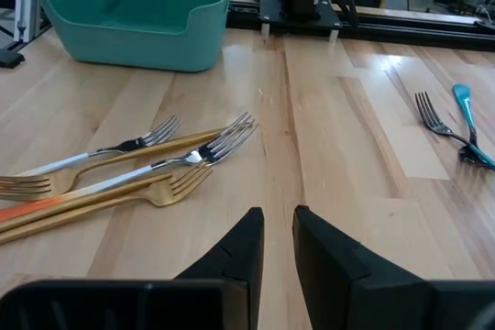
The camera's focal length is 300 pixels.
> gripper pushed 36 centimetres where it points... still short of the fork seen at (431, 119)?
No
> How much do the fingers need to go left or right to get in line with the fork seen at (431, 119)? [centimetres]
18.5 centimetres to the right
